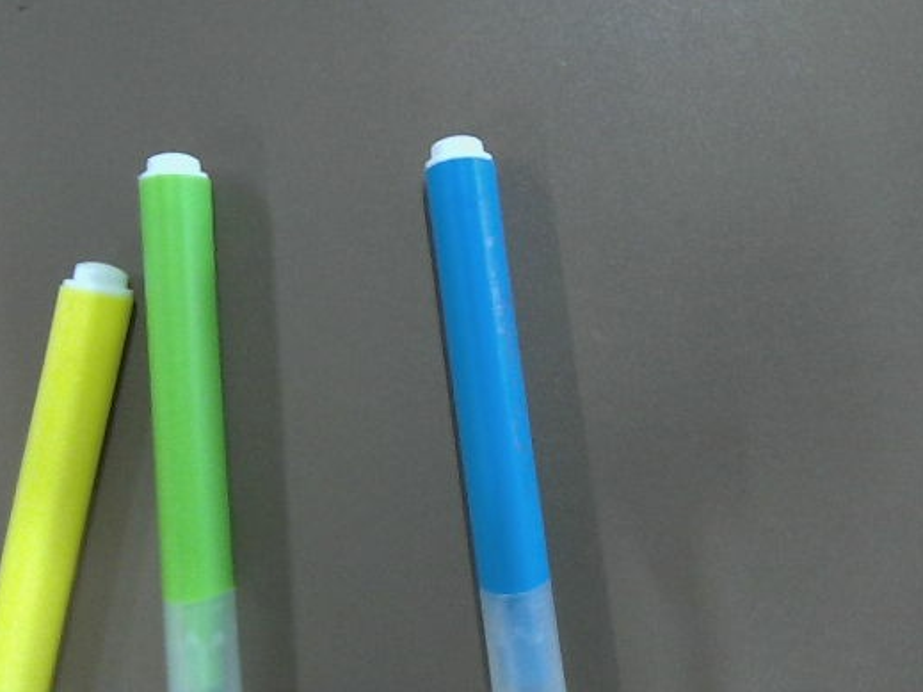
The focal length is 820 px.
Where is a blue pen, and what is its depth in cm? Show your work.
Position in the image: (507, 536)
Edge pixels: (457, 420), (526, 411)
Size in the image = sqrt((526 - 457)^2 + (420 - 411)^2) = 70 px
Actual size: about 1.5 cm
Depth = focal length * actual size / size in the image = 820 * 1.5 / 70 = 17.6 cm
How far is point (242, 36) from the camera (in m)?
0.200
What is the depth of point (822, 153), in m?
0.188
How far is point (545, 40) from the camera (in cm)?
19.5
